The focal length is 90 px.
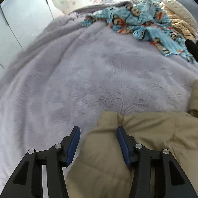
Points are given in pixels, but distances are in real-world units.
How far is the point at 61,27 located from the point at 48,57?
0.824 ft

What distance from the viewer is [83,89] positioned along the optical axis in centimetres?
16.9

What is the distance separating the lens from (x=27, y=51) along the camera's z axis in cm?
24.7

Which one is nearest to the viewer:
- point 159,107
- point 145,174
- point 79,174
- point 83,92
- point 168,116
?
point 145,174

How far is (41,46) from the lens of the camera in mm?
273

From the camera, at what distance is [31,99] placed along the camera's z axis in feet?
0.520

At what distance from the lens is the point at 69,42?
0.254 metres

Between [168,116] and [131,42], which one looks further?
[131,42]

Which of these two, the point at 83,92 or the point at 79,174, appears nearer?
the point at 79,174

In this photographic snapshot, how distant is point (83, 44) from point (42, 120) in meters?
0.243

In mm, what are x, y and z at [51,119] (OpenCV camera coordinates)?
(-81, 34, 142)

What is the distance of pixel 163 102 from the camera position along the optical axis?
0.433 ft

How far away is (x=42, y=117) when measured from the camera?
0.472 ft

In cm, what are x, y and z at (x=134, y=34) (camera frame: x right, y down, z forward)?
(10.1, -18.7, 21.2)

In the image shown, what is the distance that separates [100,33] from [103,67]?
200 millimetres

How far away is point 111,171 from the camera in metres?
0.071
